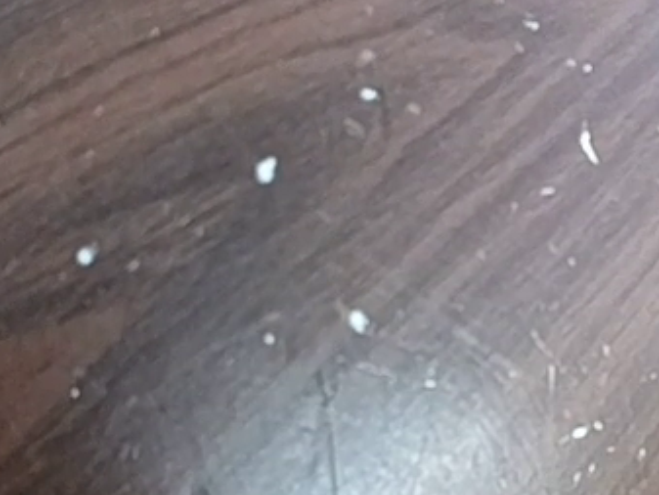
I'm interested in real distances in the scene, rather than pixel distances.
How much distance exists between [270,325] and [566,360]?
0.189 feet

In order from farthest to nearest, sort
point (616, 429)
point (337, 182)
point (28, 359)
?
point (616, 429) → point (337, 182) → point (28, 359)

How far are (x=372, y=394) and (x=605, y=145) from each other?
0.071m

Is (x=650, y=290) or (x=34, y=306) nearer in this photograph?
(x=34, y=306)

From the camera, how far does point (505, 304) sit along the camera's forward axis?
0.358ft

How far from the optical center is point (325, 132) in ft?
0.321

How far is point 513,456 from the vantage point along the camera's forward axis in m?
0.107

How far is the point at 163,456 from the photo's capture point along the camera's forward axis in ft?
0.271

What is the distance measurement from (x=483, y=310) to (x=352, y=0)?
0.055 meters

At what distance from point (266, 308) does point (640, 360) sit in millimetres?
81

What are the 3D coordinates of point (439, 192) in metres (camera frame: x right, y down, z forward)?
(0.018, -0.009, 0.105)

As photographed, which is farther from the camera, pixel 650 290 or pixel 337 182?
pixel 650 290

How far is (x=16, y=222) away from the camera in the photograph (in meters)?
0.078

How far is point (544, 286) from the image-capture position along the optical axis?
114 millimetres

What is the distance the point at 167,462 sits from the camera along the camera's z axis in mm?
83

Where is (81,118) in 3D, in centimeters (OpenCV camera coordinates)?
(-3.3, -1.8, 8.3)

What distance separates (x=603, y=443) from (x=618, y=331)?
22 mm

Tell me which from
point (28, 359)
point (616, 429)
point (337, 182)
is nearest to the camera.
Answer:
point (28, 359)

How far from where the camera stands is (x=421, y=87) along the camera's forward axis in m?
0.106

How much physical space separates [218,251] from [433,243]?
0.035 meters

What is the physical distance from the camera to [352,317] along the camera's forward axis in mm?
97

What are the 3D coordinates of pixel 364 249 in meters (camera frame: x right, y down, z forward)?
(0.005, 0.000, 0.098)
